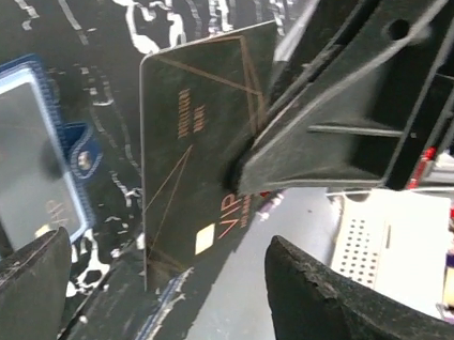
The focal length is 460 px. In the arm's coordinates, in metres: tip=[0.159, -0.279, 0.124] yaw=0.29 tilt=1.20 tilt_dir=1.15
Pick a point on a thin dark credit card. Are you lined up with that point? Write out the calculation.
Thin dark credit card: pixel (206, 78)
Going straight down, the gripper lands at: (158, 239)
Error right in the picture ≈ -0.006 m (measured in the arm's xy plane; from this camera angle, the point appears right of the landing spot)
Error up in the picture ≈ 0.049 m
Picture right, in the arm's axes = (cos(yaw), sin(yaw)) = (cos(0.29), sin(0.29)) = (0.958, 0.286)
Picture up, in the arm's axes = (-sin(yaw), cos(yaw)) = (-0.286, 0.958)
Move = error right × picture right + error up × picture up = -0.006 × (0.958, 0.286) + 0.049 × (-0.286, 0.958) = (-0.020, 0.045) m
New position = tip + move = (0.159, -0.279) + (-0.020, 0.045) = (0.139, -0.234) m
Distance to move = √((-0.020)² + 0.045²) = 0.049 m
Lined up (within 0.02 m)? 0.049 ≥ 0.02, so no
